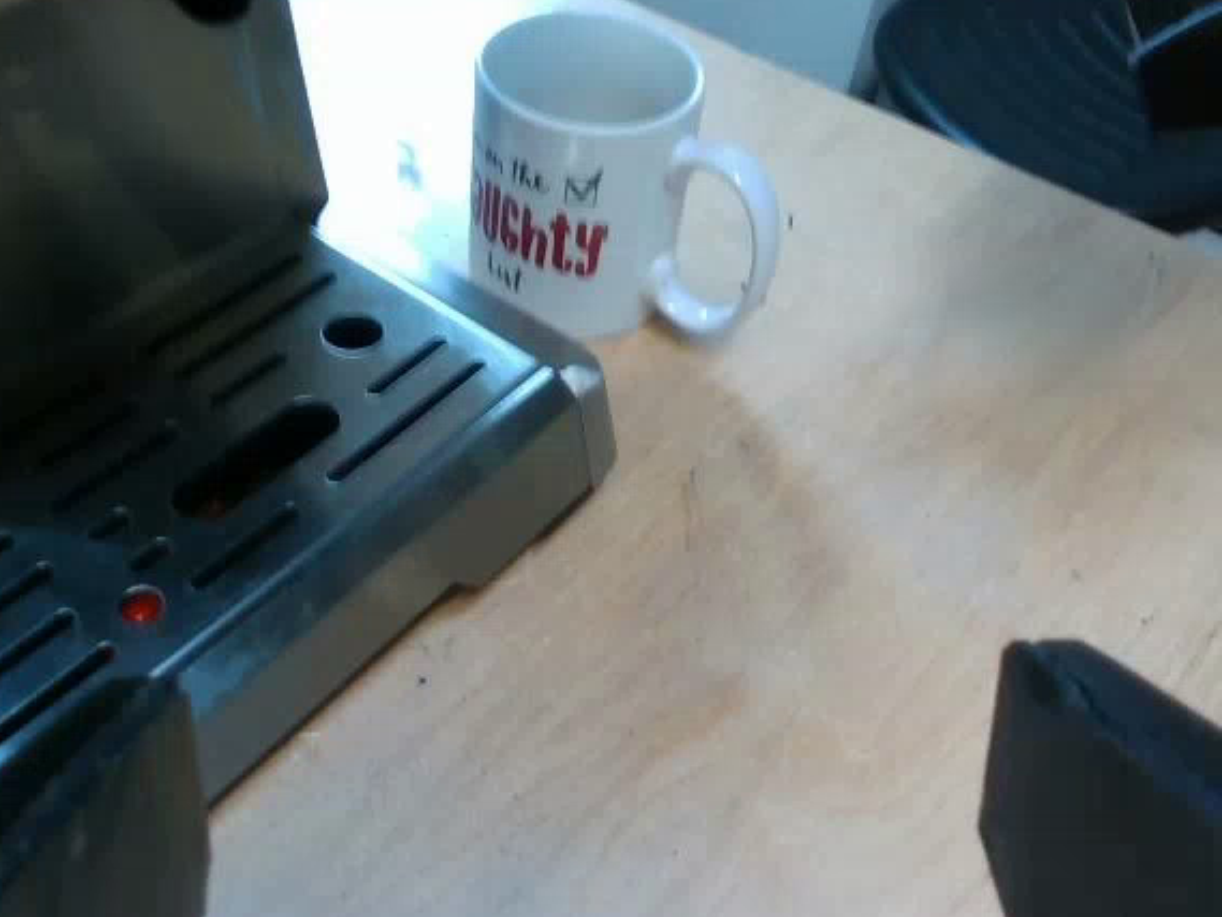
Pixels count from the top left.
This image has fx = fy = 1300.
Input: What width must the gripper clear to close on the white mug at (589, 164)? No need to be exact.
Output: 4in
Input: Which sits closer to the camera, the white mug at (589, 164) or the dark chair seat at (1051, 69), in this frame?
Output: The white mug
